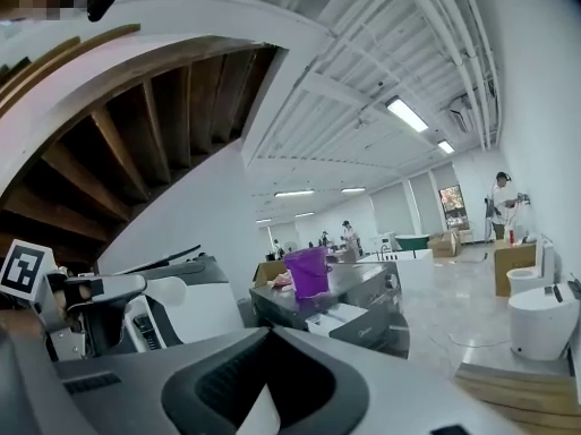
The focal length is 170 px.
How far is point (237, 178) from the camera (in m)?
1.99
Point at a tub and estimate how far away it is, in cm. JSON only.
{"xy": [307, 271], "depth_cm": 58.4}
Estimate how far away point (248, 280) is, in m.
1.94
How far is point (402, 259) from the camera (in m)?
2.56
